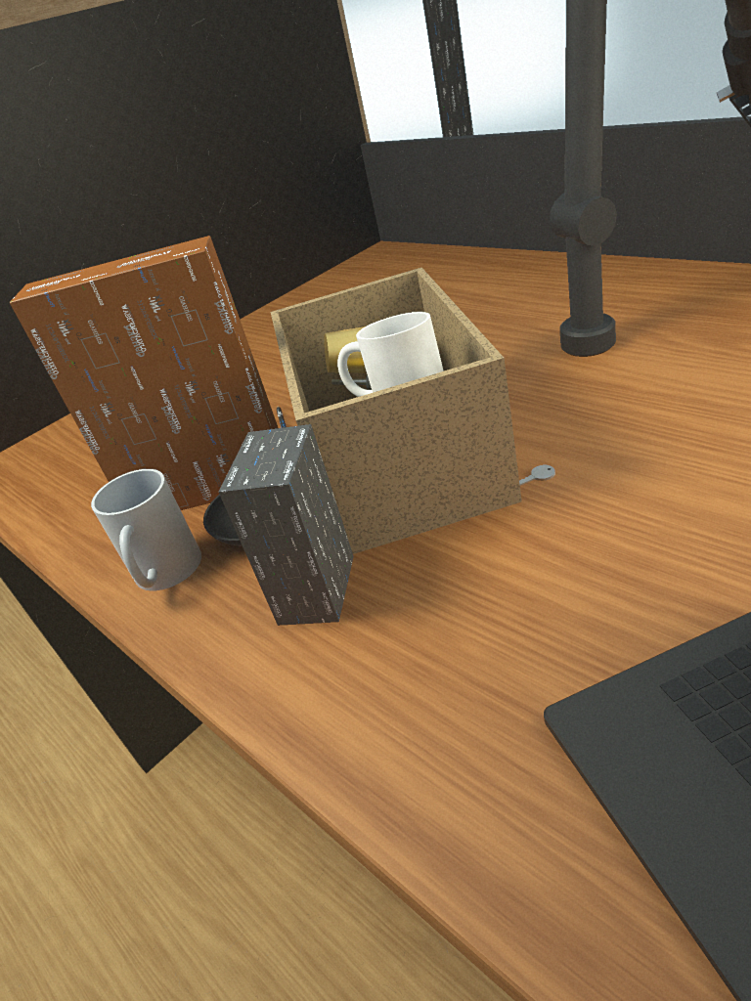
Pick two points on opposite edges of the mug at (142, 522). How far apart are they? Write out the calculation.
True size: about 13.2 cm
Endpoints: (119, 476), (174, 584)
Apparent size = sqrt((174 - 119)^2 + (584 - 476)^2) = 121 px
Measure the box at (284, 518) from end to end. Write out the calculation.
True size: about 18.8 cm
Endpoints: (256, 431), (317, 621)
Apparent size = sqrt((317 - 256)^2 + (621 - 431)^2) = 200 px
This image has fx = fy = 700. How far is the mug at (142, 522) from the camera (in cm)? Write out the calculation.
Distance = focal length * true size / apparent size = 700 * 13.2 / 121 = 76.4 cm
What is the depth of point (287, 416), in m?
1.01
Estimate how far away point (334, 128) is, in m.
1.42
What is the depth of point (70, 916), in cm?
132.9
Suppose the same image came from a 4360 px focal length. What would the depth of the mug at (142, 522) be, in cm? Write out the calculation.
Distance = focal length * true size / apparent size = 4360 * 13.2 / 121 = 475.6 cm
